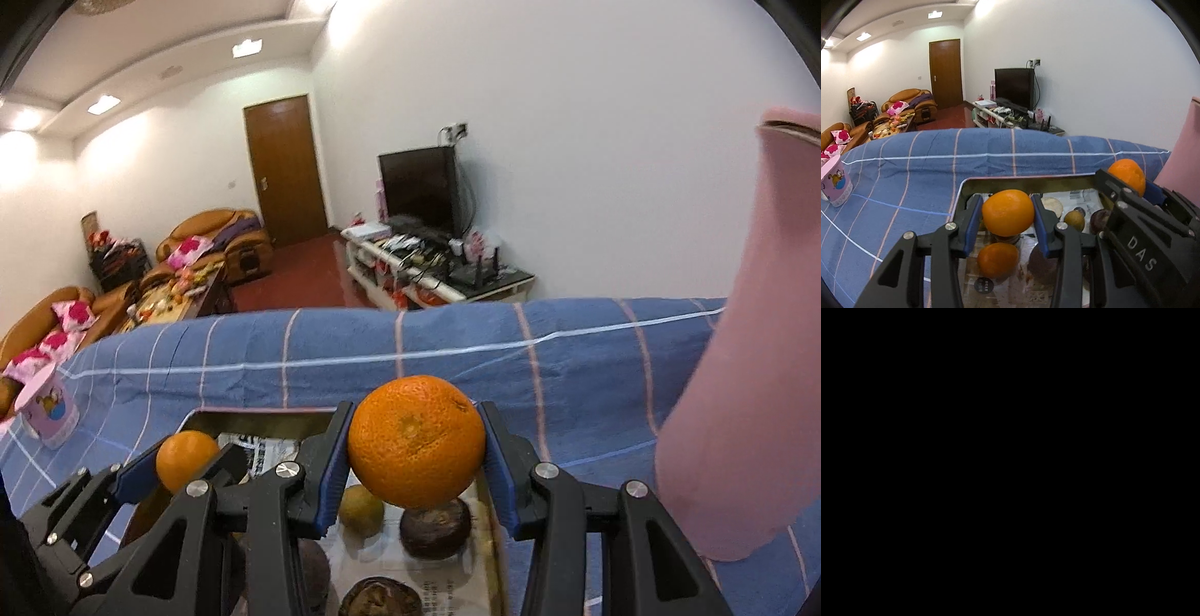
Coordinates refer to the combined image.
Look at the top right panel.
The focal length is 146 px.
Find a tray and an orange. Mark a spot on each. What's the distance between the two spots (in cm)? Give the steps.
Tray: pixel (1034, 183), depth ≈ 17.3 cm
Orange: pixel (1008, 212), depth ≈ 9.2 cm
Offset across the image ≈ 3.4 cm
Depth offset = 17.3 − 9.2 = 8.1 cm
Distance = √(offset across the image² + depth offset²) = √(3.4² + 8.1²) = 8.8 cm
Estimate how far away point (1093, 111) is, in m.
0.938
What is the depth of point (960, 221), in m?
0.081
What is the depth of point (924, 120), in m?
2.696
